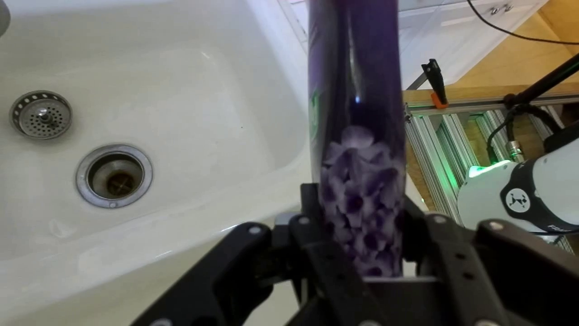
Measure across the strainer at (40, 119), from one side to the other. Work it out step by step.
Physical size ≈ 7.9 cm
Edge pixels: (40, 90), (40, 139)
Size in pixels = 139 - 90 = 49 px
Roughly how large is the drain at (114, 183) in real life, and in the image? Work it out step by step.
Physical size ≈ 10.7 cm
Edge pixels: (114, 144), (114, 207)
Size in pixels = 207 - 144 = 63 px
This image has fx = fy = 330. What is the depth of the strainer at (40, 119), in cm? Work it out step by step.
Distance from the camera = focal length × physical size / size in pixels = 330 × 7.9 / 49 = 53.2 cm
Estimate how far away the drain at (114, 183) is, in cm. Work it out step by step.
Distance from the camera = focal length × physical size / size in pixels = 330 × 10.7 / 63 = 56.0 cm
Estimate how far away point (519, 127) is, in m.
0.750
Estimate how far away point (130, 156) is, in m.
0.565
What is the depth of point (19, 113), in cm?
52.0
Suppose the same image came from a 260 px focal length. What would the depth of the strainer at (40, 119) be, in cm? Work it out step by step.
Distance from the camera = focal length × physical size / size in pixels = 260 × 7.9 / 49 = 41.9 cm
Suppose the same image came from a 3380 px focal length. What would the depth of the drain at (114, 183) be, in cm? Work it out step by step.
Distance from the camera = focal length × physical size / size in pixels = 3380 × 10.7 / 63 = 574.1 cm
